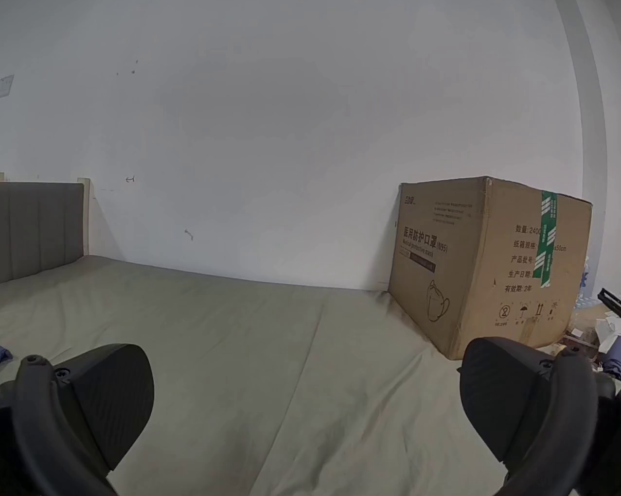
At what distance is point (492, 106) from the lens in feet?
3.665

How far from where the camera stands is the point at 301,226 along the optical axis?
46.95 inches

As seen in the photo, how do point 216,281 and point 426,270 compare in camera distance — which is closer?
point 426,270

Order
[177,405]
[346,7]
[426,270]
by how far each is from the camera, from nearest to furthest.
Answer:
1. [177,405]
2. [426,270]
3. [346,7]

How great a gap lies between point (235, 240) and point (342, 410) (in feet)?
2.901

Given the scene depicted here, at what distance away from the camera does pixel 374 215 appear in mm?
1202

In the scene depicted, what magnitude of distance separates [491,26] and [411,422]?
190.0 centimetres

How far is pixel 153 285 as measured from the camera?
3.048ft

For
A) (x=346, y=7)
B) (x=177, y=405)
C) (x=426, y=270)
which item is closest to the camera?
(x=177, y=405)

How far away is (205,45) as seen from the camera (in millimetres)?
1000

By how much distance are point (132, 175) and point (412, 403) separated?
4.524ft

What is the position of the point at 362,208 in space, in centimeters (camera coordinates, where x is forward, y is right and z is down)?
(119.3, 23.0, -17.1)

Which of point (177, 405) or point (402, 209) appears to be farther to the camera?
point (402, 209)

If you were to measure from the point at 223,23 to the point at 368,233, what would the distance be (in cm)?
123.6

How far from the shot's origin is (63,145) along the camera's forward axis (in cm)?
103.1

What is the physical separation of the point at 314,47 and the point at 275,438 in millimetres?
1384

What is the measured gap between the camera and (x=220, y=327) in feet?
2.419

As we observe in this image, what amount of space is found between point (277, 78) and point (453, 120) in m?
0.865

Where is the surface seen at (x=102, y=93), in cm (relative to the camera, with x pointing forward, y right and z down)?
(100.0, -108.1, -76.7)

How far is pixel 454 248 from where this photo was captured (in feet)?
2.387

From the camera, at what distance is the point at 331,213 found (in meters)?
1.191

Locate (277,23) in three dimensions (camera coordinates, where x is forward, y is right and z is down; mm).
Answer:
(998, -149, -1045)
